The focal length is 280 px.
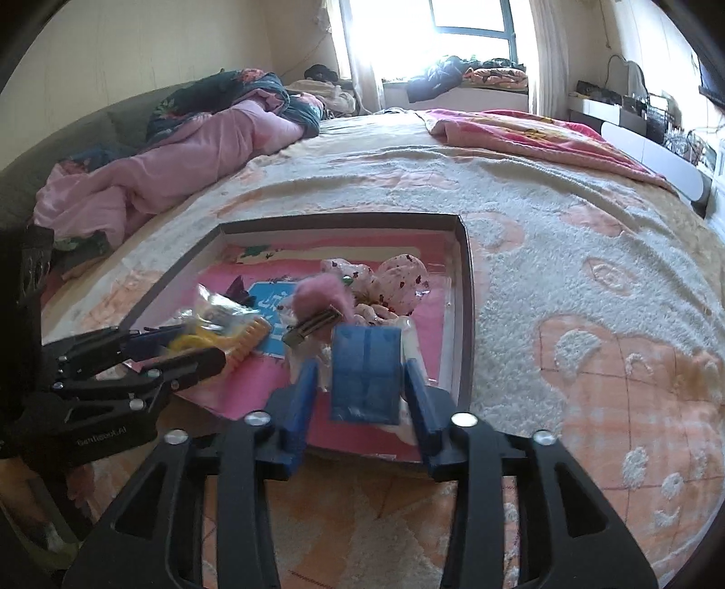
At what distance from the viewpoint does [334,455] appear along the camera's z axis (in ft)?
0.354

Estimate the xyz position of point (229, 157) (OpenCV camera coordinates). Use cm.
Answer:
(-39.0, -42.0, 69.4)

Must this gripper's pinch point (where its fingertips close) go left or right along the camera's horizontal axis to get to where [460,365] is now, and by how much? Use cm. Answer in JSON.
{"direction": "right", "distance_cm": 5.7}

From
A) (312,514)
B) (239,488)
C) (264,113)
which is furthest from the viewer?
(264,113)

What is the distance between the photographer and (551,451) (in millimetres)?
56

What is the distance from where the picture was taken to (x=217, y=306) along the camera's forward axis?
192 mm

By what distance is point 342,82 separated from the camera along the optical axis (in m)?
1.930

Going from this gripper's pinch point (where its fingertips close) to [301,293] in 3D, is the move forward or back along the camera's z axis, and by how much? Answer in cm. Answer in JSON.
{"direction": "forward", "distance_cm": 2.4}

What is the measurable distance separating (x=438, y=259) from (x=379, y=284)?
10.5 centimetres

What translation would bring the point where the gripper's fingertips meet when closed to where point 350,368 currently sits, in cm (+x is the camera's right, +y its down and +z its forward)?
(-0.5, -0.8, -1.7)

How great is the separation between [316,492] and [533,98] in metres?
2.866

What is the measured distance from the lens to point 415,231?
270mm

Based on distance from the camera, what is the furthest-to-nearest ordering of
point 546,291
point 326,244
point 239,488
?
point 326,244 > point 546,291 > point 239,488

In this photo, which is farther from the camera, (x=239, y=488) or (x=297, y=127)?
(x=297, y=127)

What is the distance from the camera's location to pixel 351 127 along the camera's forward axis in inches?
41.02

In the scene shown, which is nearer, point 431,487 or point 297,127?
point 431,487

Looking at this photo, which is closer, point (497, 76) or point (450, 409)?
point (450, 409)

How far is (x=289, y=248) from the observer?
31.4cm

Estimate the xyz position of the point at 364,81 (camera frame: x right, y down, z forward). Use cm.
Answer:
(4.4, -189.4, 190.0)

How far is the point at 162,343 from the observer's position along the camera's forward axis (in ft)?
0.522

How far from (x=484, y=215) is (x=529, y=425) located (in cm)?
26.7

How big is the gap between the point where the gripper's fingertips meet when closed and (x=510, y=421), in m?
0.095

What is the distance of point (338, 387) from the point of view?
10.7cm

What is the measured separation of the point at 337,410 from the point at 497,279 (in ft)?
0.629

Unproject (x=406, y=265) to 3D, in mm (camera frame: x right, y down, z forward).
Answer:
(31, -21, 181)

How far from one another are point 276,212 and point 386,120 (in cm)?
103.5

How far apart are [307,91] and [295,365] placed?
230.3 cm
